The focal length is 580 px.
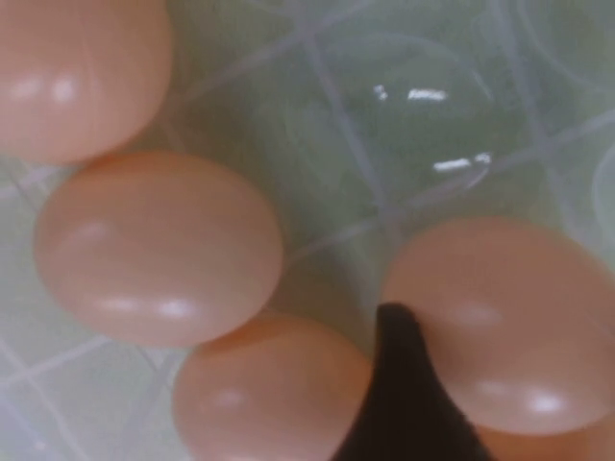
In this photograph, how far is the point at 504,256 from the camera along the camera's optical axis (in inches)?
4.81

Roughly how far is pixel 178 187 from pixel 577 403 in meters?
0.091

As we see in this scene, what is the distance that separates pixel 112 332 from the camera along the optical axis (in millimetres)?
127

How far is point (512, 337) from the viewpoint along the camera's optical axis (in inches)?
4.55

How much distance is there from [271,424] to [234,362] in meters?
0.017

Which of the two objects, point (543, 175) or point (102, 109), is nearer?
point (102, 109)

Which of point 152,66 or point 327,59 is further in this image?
point 327,59

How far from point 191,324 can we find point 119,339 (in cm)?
1.7

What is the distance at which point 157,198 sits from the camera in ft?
0.393

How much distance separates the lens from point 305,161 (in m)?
0.151

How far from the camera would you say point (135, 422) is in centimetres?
18.6

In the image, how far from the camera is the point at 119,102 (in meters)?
0.110

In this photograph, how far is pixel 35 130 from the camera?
109mm

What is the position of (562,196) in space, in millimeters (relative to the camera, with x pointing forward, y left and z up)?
(149, -67, 10)

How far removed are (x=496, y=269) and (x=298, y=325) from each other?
0.165ft

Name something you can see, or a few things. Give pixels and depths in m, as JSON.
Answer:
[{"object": "egg", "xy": [500, 322], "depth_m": 0.117}]

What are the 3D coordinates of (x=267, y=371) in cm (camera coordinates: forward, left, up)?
(13.5, 0.7, -3.1)

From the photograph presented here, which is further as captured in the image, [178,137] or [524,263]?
[178,137]
